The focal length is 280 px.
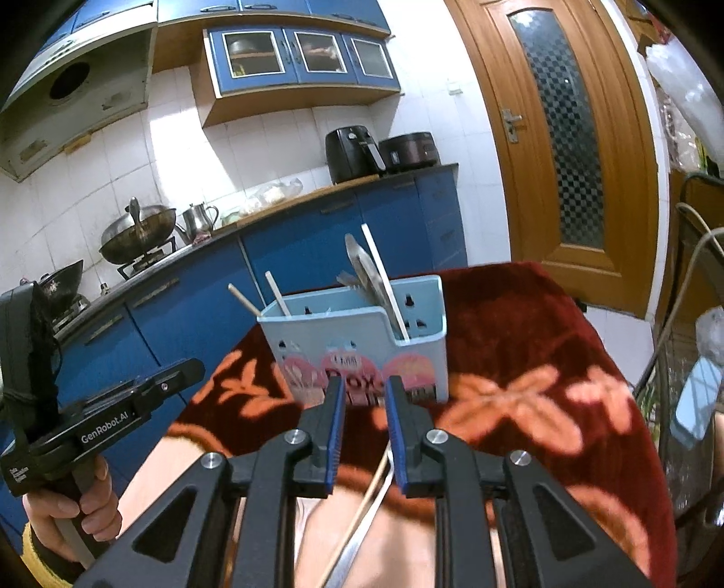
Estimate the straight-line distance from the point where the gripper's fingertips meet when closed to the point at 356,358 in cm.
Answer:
12.9

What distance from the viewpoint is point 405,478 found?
0.069 m

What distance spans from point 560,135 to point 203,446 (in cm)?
161.5

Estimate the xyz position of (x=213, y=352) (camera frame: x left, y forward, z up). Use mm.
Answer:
(437, 727, -112)

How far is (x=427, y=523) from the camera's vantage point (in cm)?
15.6

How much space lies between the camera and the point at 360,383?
271mm

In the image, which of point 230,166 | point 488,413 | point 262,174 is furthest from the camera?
point 262,174

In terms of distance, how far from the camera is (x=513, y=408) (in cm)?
22.1

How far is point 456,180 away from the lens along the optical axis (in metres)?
1.396

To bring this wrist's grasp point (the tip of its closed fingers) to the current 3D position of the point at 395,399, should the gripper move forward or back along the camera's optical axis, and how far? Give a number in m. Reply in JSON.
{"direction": "back", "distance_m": 0.023}

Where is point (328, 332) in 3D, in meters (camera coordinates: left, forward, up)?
(0.032, 0.254, -0.016)

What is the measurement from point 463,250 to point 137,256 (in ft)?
5.341

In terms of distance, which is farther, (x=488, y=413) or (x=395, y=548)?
(x=488, y=413)

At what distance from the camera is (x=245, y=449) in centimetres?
26.2

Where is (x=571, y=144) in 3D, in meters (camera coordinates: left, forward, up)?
(-0.974, 0.829, 0.794)

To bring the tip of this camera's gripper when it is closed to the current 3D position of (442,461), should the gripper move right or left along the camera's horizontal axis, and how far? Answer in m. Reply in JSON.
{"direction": "right", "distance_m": 0.022}

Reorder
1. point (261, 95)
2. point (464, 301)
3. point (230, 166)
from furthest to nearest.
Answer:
1. point (230, 166)
2. point (261, 95)
3. point (464, 301)

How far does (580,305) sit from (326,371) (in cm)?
147.7

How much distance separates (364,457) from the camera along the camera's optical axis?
0.741 ft

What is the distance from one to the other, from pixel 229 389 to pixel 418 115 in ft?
5.471

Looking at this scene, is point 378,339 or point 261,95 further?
point 261,95

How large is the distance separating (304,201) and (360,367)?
70.8cm

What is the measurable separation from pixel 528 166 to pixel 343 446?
145.7 centimetres

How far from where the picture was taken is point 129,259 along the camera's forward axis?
645mm

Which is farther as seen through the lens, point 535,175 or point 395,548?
point 535,175

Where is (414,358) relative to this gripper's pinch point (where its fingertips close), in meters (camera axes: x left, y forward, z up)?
(-0.046, 0.119, -0.004)

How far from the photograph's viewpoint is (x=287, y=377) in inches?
12.02
